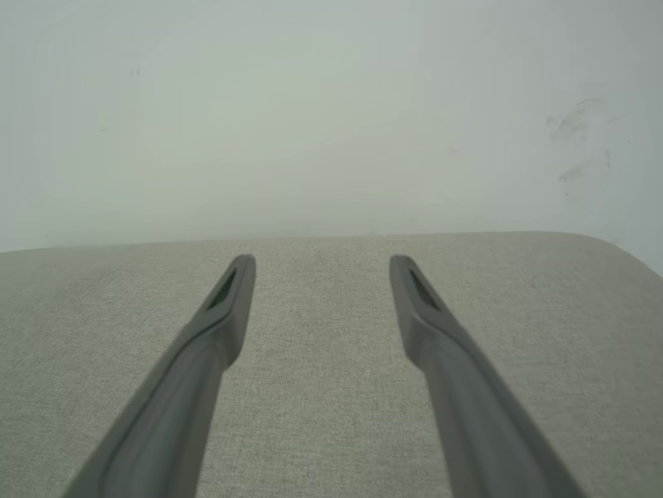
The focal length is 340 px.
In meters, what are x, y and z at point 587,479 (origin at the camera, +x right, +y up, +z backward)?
(0.160, -0.144, -0.208)

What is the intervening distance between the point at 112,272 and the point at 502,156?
0.65m

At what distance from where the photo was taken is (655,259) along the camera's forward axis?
0.68 meters

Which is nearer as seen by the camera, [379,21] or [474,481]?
[474,481]

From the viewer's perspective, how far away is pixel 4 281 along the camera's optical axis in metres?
0.46

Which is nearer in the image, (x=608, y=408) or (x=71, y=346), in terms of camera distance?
(x=608, y=408)

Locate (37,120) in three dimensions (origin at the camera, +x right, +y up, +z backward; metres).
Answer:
(-0.581, 0.254, -0.621)

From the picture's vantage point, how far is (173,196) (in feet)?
2.24

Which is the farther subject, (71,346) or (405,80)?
(405,80)

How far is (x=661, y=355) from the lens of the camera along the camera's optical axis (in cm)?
28.8

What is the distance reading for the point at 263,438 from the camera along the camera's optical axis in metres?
0.24

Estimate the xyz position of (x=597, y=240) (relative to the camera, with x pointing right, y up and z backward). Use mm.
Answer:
(379, 13, -488)

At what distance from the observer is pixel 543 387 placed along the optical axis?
264mm

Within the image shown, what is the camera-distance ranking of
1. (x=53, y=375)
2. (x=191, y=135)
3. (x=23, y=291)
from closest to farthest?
1. (x=53, y=375)
2. (x=23, y=291)
3. (x=191, y=135)

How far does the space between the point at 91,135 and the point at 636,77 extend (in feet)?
3.15

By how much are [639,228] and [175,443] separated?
0.86m

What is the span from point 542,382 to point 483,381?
25.4 centimetres

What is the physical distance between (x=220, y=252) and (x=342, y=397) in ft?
0.98

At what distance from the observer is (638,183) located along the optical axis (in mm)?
607

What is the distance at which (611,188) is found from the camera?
0.61m

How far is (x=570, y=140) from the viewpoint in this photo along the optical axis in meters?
0.58

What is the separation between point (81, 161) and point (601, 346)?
87.3 centimetres

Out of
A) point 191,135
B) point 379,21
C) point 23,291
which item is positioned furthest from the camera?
point 191,135
